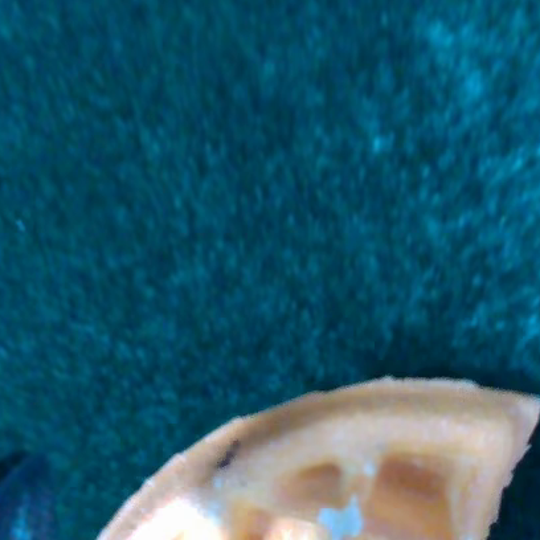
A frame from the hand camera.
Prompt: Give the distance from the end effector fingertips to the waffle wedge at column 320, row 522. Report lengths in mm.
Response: The fingertips are 33 millimetres from the waffle wedge at column 320, row 522.

